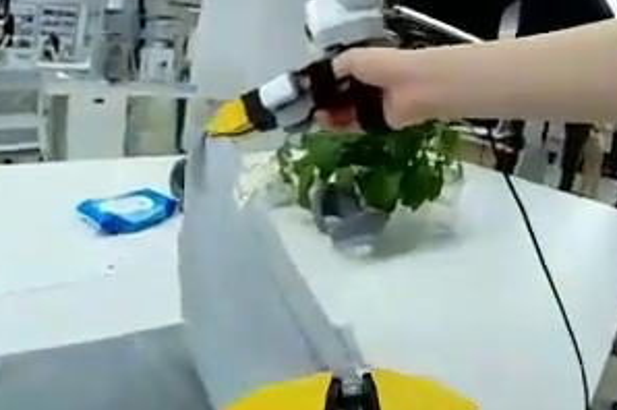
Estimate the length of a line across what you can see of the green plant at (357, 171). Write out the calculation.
True span ~ 38.2 cm
Edge pixels: (282, 178), (459, 163)
Span in the image = sqrt((459 - 282)**2 + (178 - 163)**2) = 178 px
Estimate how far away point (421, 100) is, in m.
0.342
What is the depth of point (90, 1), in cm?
510.3
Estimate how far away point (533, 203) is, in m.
1.431
